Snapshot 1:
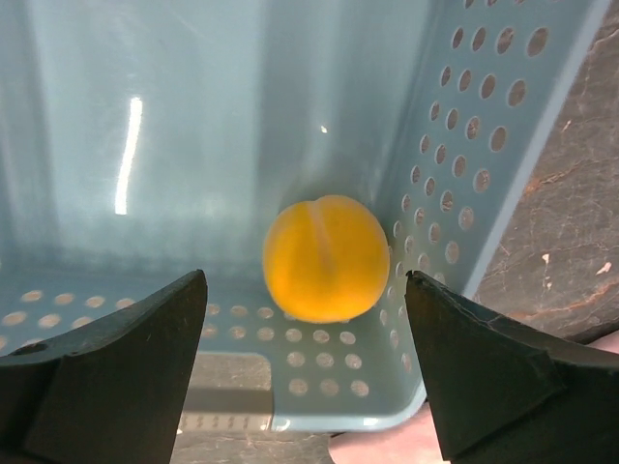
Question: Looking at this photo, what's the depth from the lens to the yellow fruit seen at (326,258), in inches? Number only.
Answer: 6.3

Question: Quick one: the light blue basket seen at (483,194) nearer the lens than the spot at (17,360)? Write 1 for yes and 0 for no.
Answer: 0

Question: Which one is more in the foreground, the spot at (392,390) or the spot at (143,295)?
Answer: spot at (392,390)

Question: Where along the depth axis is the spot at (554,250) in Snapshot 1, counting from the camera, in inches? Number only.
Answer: 9.4

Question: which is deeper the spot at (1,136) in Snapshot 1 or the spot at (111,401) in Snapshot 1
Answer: spot at (1,136) in Snapshot 1

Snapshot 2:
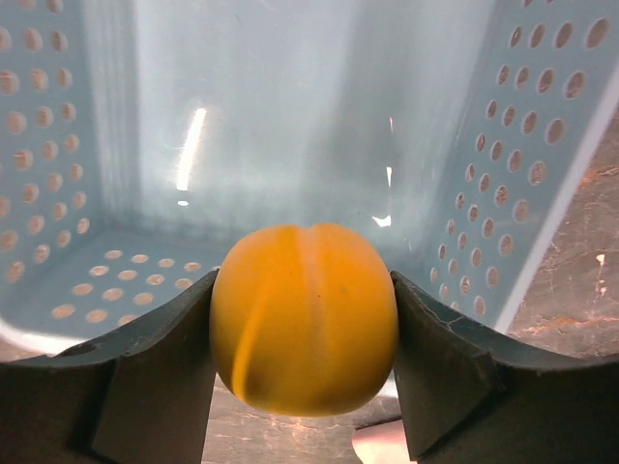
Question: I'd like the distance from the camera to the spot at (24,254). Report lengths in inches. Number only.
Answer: 6.2

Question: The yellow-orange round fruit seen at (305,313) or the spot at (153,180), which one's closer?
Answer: yellow-orange round fruit seen at (305,313)

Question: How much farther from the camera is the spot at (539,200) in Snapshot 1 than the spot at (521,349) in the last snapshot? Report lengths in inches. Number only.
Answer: 5.7

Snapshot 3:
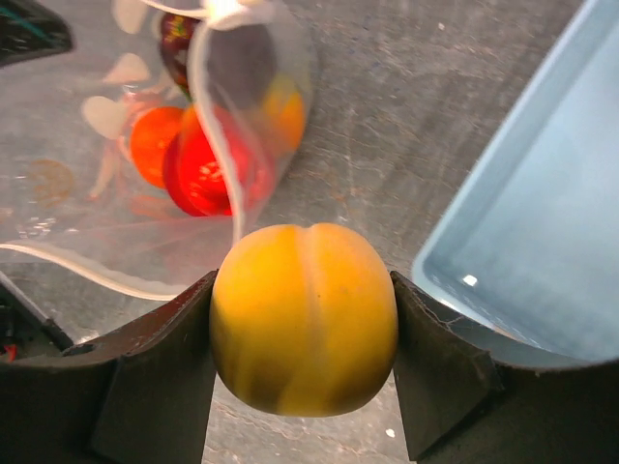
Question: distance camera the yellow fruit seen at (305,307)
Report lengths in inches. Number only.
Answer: 4.2

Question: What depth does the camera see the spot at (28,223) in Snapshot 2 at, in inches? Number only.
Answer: 6.2

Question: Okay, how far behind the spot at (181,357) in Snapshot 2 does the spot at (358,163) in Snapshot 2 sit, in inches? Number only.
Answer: 4.1

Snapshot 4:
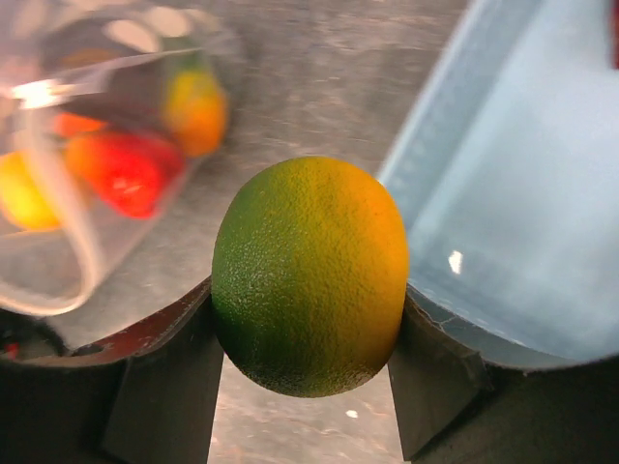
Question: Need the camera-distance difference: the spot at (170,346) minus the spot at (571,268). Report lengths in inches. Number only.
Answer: -7.8

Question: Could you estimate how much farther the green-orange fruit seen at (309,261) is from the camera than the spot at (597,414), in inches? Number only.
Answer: 2.1

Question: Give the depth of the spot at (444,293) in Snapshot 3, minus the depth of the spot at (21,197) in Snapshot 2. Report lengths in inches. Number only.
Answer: 3.6

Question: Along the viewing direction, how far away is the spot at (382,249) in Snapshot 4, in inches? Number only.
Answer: 4.0

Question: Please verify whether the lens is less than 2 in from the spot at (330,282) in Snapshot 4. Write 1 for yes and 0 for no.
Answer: 0

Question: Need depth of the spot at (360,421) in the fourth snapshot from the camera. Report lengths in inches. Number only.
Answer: 13.3

